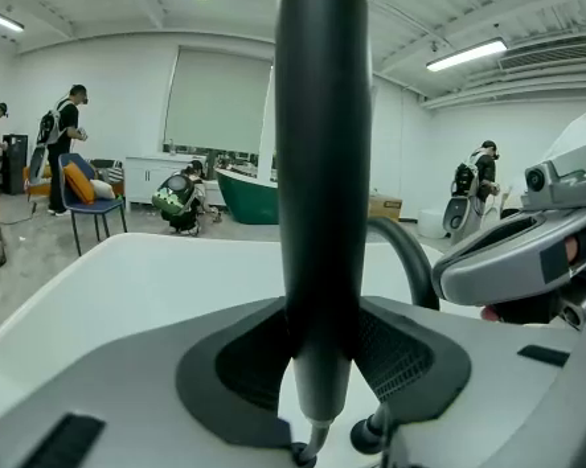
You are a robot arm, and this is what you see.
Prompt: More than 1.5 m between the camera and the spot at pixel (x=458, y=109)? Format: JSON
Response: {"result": true}

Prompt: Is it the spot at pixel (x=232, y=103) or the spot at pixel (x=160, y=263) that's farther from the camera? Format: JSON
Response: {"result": "spot at pixel (x=232, y=103)"}

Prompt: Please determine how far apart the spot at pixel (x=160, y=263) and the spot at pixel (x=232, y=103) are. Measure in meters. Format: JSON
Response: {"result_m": 2.88}

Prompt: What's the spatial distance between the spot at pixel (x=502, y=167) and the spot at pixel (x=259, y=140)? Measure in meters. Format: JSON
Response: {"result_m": 3.90}

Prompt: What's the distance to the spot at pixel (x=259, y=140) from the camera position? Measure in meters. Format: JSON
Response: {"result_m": 2.94}

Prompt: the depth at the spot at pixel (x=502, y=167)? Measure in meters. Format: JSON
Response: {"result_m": 1.99}

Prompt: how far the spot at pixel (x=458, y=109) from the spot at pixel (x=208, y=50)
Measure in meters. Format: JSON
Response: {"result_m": 4.50}

